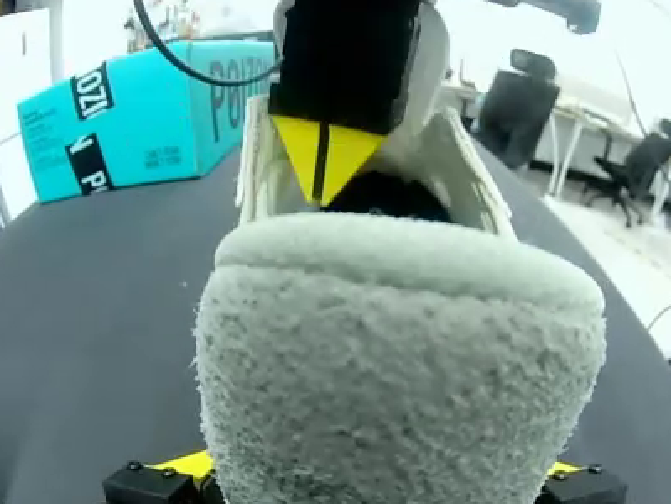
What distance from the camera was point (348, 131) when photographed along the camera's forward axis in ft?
0.385

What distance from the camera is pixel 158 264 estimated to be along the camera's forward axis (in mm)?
234

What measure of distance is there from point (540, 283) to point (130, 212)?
36.4cm

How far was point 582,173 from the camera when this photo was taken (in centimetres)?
284.6

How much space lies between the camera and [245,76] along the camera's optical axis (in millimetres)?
480

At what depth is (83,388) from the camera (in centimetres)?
14.1

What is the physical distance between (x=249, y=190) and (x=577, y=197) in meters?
3.378

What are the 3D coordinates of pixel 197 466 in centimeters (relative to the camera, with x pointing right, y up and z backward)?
(-4.0, -5.7, -8.0)

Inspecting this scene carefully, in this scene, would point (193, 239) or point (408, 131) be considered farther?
point (193, 239)

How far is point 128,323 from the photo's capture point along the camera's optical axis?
183 millimetres

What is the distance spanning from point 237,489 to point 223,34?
9.775ft

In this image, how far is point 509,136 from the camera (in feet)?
6.369

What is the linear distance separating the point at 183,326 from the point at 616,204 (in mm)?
3682

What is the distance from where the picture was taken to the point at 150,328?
179 millimetres

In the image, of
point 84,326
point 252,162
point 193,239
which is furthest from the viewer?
point 193,239

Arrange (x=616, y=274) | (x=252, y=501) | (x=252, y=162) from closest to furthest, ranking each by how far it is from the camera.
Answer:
(x=252, y=501) → (x=252, y=162) → (x=616, y=274)

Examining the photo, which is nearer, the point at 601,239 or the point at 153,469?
the point at 153,469

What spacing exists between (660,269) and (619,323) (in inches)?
103.05

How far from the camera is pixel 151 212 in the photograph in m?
0.309

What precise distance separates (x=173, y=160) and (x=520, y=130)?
2102 mm

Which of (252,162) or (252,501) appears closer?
(252,501)

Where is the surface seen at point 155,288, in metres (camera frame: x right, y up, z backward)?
(-0.119, -0.019, -0.211)

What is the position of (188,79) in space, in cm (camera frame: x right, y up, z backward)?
(-15.2, 18.3, -31.4)
